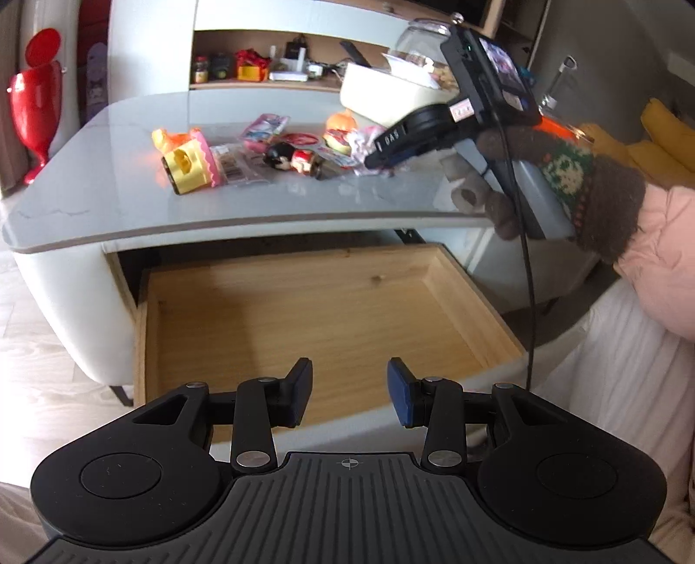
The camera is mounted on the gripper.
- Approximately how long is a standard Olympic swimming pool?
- 50 metres
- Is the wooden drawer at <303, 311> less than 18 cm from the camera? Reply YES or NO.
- NO.
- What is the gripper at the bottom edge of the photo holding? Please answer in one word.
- Nothing
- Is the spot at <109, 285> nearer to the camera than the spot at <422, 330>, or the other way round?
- The spot at <109, 285>.
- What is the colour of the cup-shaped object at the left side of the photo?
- The cup-shaped object is red.
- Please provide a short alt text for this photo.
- A robotic gripper faces an open, empty wooden drawer beneath a cluttered countertop, while a gloved hand holds a handheld device on the right.
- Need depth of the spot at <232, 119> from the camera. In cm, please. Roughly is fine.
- ~45 cm.
